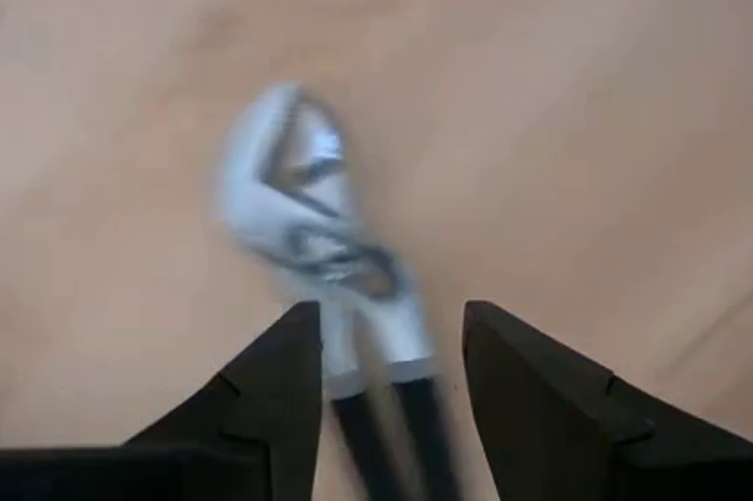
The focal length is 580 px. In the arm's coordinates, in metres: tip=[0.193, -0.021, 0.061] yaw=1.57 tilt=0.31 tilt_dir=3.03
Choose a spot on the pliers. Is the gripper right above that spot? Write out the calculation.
Pliers: pixel (331, 268)
Where the gripper would land: (372, 286)
Gap right in the image ≈ -0.013 m
Gap up in the image ≈ 0.005 m
Image right, in the arm's axes = (cos(yaw), sin(yaw)) = (cos(1.57), sin(1.57)) = (0.001, 1.000)
Image up, in the arm's axes = (-sin(yaw), cos(yaw)) = (-1.000, 0.001)
Move = gap right * image right + gap up * image up = -0.013 * (0.001, 1.000) + 0.005 * (-1.000, 0.001) = (-0.005, -0.013) m
New position = tip + move = (0.193, -0.021) + (-0.005, -0.013) = (0.188, -0.034) m
Distance to move = sqrt((-0.005)^2 + (-0.013)^2) = 0.014 m
Lined up (within 0.02 m)? 0.014 < 0.02, so yes
